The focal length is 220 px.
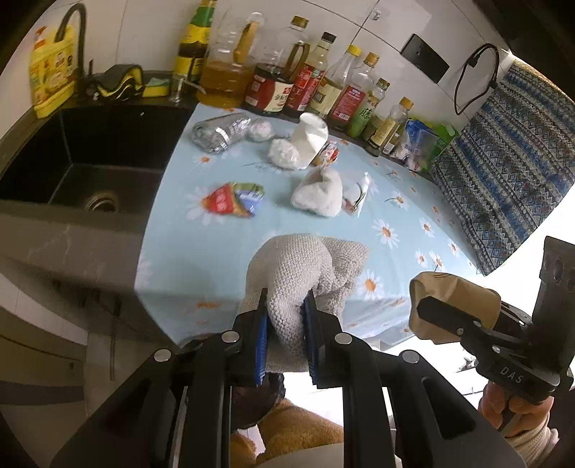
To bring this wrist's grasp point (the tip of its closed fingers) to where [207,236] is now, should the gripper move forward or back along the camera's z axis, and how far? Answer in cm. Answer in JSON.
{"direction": "forward", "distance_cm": 11.5}

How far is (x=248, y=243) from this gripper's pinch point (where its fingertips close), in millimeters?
144

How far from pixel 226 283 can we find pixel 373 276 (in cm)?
21.1

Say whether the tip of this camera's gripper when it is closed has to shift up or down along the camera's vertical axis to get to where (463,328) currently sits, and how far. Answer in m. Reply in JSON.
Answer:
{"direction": "down", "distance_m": 0.026}

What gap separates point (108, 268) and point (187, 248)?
3.75 inches

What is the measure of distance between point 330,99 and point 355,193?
0.910ft

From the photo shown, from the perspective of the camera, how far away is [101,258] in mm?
178

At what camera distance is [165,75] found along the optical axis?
37.5 cm

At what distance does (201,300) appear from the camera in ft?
0.698

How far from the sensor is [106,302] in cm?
28.7

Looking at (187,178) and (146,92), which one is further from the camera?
(146,92)

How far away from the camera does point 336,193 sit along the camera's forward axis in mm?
307

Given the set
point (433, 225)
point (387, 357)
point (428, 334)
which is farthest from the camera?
point (433, 225)

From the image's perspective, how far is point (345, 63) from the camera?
0.384 m

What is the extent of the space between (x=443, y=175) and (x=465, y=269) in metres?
0.427

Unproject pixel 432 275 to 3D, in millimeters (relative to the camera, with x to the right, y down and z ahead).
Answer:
(123, 29, 159)

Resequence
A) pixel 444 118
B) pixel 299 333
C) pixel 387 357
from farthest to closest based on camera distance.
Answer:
pixel 444 118 > pixel 299 333 > pixel 387 357

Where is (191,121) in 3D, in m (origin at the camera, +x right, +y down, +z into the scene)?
(-0.187, -0.229, 0.352)

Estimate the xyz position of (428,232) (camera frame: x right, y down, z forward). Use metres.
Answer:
(0.344, -0.021, 0.468)

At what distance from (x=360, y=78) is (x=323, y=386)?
24.37 inches

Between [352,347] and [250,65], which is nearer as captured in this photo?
[352,347]

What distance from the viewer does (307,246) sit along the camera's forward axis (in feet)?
0.386

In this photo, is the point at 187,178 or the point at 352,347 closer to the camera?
the point at 352,347

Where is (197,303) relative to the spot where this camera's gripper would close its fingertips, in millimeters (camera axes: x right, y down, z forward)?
(-101, 34, 93)

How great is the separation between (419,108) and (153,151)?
0.797m

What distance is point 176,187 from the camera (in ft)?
0.862

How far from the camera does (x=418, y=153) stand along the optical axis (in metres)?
0.621
